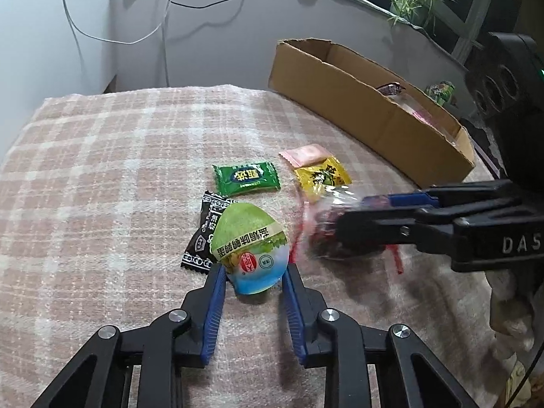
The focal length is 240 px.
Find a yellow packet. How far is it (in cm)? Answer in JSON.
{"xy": [328, 173], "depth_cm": 17.7}
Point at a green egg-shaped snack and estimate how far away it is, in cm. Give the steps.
Location: (250, 244)
Edges: (222, 263), (281, 225)
Span in pixels = sqrt((281 - 222)^2 + (263 - 225)^2) = 70 px
Real span: about 3.6 cm
Distance = focal length * real span / span in pixels = 240 * 3.6 / 70 = 12.3 cm
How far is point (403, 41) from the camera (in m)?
0.538
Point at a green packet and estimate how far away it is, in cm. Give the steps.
Location: (246, 178)
Edges: (216, 181), (276, 173)
Span in pixels = sqrt((276 - 216)^2 + (181 - 173)^2) = 61 px
Real span: about 4.4 cm
Distance = focal length * real span / span in pixels = 240 * 4.4 / 61 = 17.3 cm
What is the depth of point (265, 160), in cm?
18.4
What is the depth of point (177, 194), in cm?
15.0
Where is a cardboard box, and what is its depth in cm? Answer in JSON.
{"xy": [319, 74], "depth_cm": 21.2}
